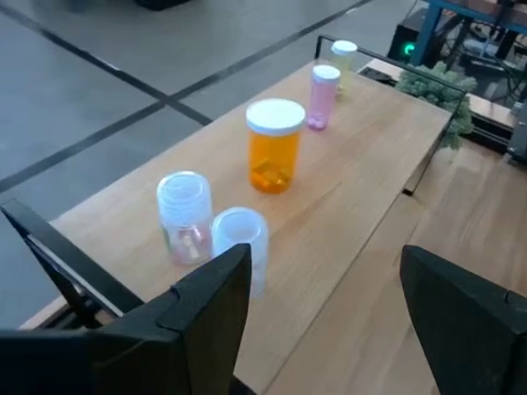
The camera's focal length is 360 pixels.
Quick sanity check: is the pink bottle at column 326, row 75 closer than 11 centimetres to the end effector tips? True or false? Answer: False
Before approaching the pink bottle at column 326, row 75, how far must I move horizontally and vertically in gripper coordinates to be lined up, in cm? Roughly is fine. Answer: To center the pink bottle at column 326, row 75 on the tool axis, the gripper moves 1 centimetre right and 5 centimetres up.
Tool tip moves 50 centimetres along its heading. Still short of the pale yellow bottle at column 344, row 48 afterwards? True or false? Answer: False
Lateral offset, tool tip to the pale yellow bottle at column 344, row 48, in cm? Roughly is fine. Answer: Close to 4 centimetres right.
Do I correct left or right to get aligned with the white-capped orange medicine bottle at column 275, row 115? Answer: For the white-capped orange medicine bottle at column 275, row 115, it's left.
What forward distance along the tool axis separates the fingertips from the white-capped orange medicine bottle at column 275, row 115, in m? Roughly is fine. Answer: Still 0.18 metres.
